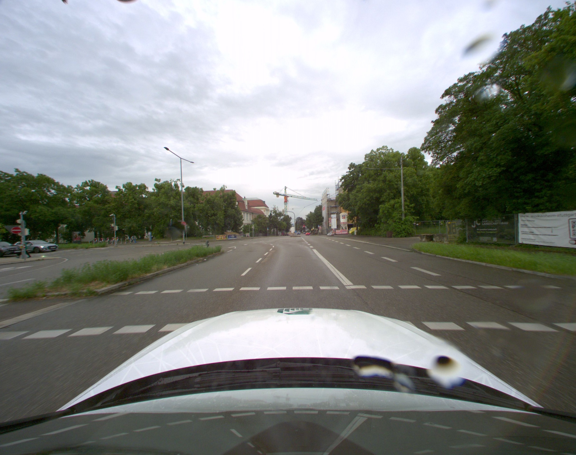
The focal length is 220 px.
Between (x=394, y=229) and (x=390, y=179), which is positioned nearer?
(x=394, y=229)

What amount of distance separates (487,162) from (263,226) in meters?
69.4

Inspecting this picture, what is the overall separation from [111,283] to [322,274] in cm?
638

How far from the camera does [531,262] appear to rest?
7.33 m

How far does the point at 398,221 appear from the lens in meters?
29.6

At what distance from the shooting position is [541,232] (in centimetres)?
1139

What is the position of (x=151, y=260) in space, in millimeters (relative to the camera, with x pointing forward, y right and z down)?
(8293, -5404, 1315)

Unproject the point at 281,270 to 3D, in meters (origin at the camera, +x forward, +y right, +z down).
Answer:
(8.08, -0.38, 1.63)

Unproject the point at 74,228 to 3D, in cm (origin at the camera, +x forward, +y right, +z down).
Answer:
(4724, -4770, 55)

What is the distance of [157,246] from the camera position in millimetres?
26530

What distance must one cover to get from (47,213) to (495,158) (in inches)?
2364

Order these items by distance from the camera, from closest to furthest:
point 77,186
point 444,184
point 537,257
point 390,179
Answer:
point 537,257
point 444,184
point 390,179
point 77,186

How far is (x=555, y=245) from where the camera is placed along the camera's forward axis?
36.4 ft

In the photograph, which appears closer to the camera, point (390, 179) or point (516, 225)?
point (516, 225)

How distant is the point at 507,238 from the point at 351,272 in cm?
1266

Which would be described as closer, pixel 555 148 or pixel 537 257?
pixel 537 257

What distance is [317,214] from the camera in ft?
235

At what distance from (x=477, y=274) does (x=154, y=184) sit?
61832 mm

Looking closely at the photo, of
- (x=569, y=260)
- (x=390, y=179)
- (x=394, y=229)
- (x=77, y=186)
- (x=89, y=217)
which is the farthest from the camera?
(x=77, y=186)

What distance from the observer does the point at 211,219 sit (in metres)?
45.8

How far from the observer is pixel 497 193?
41.5 ft

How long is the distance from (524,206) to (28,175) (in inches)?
2559

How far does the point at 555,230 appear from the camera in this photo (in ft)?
35.3
